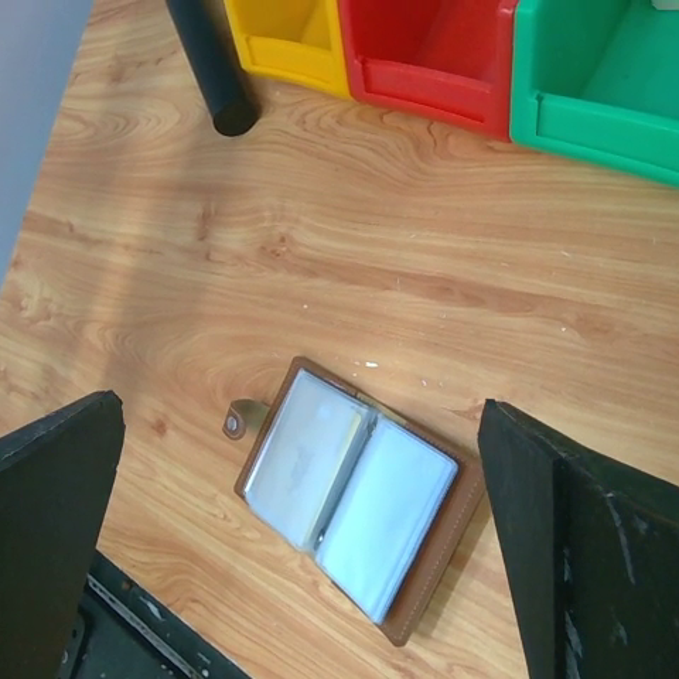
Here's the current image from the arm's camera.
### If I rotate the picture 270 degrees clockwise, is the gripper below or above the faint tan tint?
below

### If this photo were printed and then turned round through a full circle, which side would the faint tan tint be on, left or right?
right

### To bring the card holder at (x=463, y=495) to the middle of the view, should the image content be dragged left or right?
left

